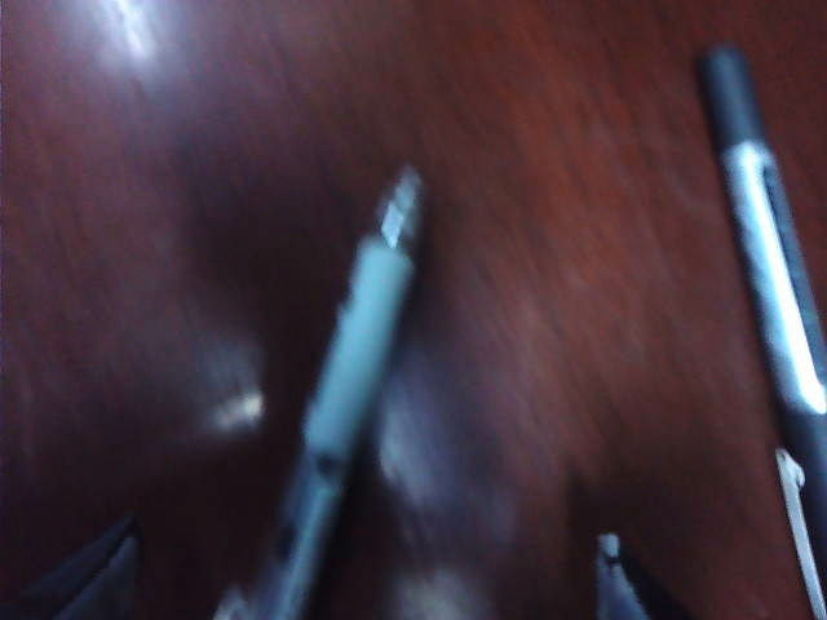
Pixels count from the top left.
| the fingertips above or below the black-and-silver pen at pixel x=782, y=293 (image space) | below |
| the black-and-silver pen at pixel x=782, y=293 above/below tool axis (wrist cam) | up 2 cm |
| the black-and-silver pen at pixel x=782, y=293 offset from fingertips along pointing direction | 5 cm |
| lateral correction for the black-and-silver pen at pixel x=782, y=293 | right |
